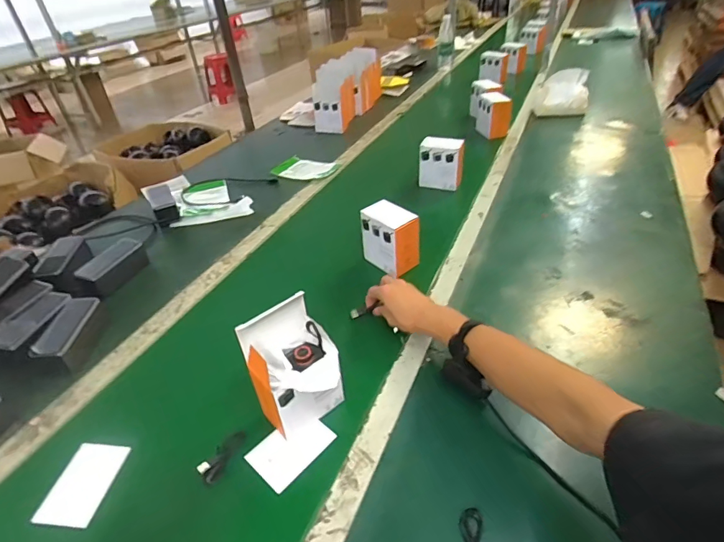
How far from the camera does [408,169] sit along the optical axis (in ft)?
3.79

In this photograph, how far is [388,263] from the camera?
815mm

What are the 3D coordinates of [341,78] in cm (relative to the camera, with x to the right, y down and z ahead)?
(-6.6, -62.7, 139.7)

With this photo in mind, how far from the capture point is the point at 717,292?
879 mm

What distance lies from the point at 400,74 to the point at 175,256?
133.3cm

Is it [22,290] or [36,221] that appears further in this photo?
[36,221]

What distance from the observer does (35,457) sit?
1.848 feet

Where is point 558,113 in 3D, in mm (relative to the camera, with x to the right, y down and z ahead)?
(636, -509, 1389)

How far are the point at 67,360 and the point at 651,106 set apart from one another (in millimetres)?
1754

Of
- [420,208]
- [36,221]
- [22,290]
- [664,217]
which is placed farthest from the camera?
[36,221]

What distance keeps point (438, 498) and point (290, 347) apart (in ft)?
0.82

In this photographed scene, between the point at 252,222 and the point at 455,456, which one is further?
the point at 252,222

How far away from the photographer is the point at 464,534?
0.46m

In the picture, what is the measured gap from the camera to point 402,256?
803 mm

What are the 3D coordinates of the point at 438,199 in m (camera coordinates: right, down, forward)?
(0.198, -0.185, 1.106)

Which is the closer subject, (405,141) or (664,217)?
(664,217)

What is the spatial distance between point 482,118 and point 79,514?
1345mm

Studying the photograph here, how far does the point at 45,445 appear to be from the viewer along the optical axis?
0.57 m

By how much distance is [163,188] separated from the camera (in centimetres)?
104.3

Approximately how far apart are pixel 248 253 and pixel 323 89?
0.74 meters

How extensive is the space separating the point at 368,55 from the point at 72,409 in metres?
1.40

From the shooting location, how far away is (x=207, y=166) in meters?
1.52

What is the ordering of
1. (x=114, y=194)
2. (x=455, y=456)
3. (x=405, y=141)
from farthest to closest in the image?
(x=114, y=194) > (x=405, y=141) > (x=455, y=456)
